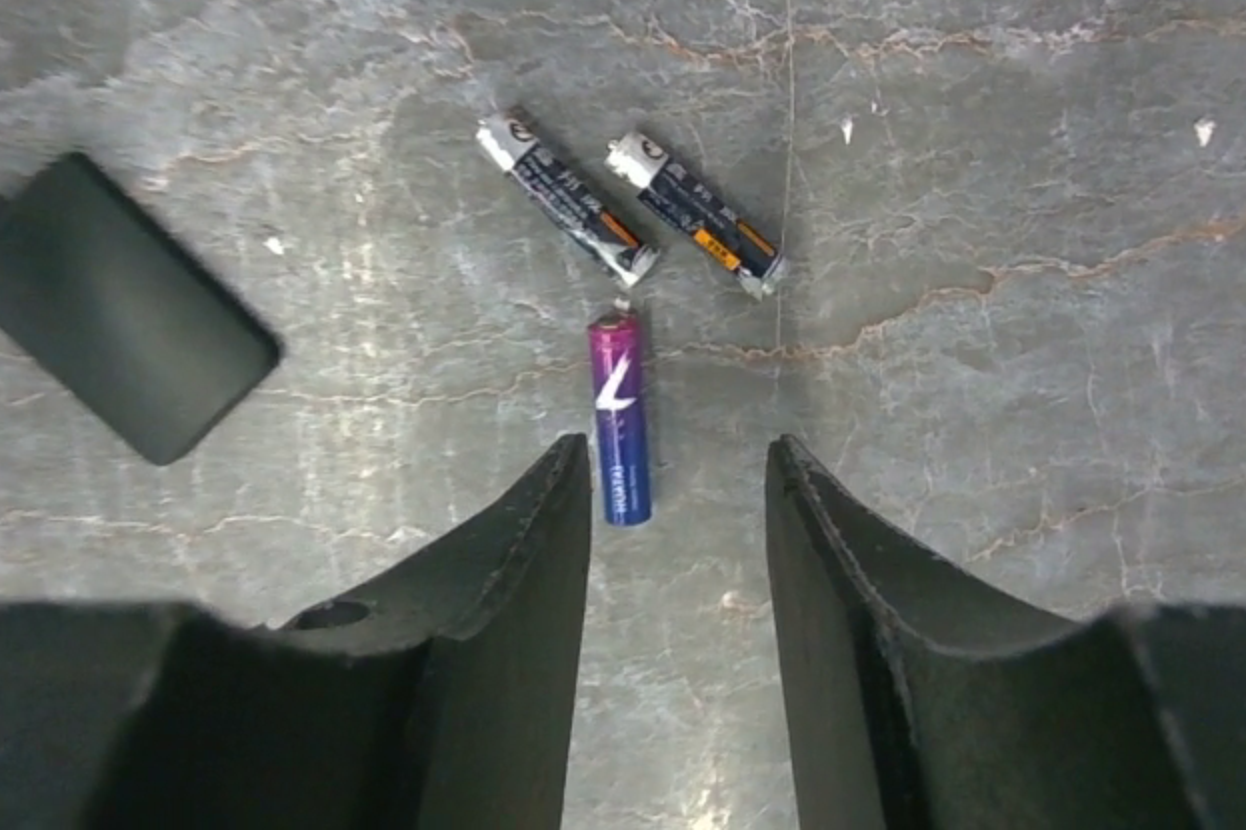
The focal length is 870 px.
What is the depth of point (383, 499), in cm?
19.0
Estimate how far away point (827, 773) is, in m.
0.083
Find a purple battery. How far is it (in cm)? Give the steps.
Pixel: (613, 335)
Endpoints: (613, 311), (629, 524)
Apparent span = sqrt((629 - 613)**2 + (524 - 311)**2) = 214 px
Physical span ~ 4.5 cm
Distance from the camera = focal length * physical span / apparent span = 870 * 4.5 / 214 = 18.3 cm
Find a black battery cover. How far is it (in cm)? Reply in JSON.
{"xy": [77, 275], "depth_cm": 17.0}
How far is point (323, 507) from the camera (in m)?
0.190
